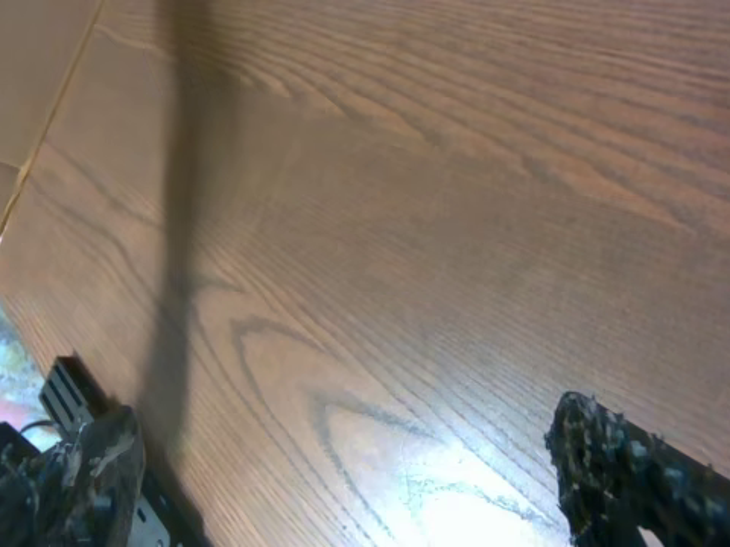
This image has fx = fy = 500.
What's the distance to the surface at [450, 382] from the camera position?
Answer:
It's roughly 33.1 cm from the lens.
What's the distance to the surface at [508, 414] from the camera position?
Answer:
It's roughly 30.8 cm from the lens.
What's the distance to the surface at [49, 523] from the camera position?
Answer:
It's roughly 6.7 cm from the lens.
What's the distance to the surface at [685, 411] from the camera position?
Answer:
It's roughly 26.3 cm from the lens.
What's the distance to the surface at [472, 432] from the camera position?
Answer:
It's roughly 31.6 cm from the lens.
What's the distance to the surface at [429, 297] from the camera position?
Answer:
It's roughly 35.1 cm from the lens.
